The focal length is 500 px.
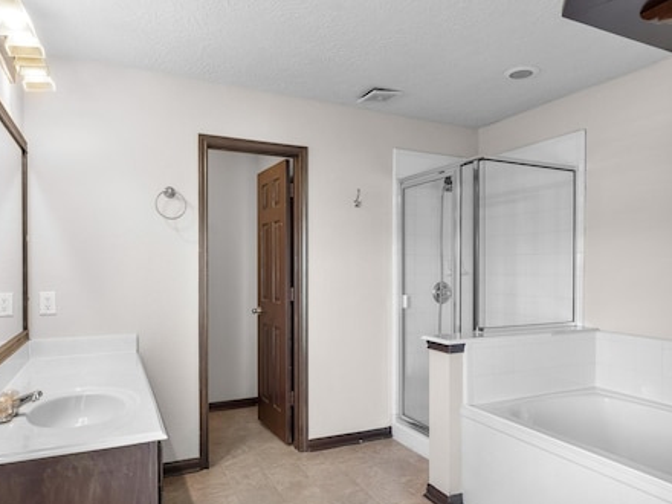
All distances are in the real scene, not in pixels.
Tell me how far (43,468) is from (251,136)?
2.39 meters

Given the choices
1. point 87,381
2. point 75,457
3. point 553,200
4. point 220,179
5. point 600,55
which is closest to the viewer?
point 75,457

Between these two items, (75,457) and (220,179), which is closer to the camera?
(75,457)

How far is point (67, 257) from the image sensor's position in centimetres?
276

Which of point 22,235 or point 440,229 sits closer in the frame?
point 22,235

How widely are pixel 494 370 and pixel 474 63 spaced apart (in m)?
1.72

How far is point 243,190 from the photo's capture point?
4652 millimetres

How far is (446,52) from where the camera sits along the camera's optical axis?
2696mm

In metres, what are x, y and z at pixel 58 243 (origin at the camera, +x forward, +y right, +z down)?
(2.75, -1.52, -0.04)

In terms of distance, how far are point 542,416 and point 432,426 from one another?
63cm

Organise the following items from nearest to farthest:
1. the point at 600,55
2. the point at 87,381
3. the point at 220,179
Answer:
the point at 87,381, the point at 600,55, the point at 220,179

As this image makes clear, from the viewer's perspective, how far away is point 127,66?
291 centimetres

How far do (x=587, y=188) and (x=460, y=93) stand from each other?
3.36ft

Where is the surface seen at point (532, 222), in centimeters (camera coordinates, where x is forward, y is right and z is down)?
(349, 138, -21)

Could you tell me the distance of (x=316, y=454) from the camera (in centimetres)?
335

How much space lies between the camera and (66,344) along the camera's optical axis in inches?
106

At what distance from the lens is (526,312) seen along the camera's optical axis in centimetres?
336

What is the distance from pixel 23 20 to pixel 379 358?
2.86 meters

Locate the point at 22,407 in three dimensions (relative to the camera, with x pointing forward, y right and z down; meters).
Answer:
(1.70, -1.07, 0.53)

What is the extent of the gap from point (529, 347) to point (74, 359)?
2478 mm

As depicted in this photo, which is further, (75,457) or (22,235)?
(22,235)

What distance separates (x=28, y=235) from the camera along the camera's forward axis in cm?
265

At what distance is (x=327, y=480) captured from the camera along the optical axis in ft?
9.66
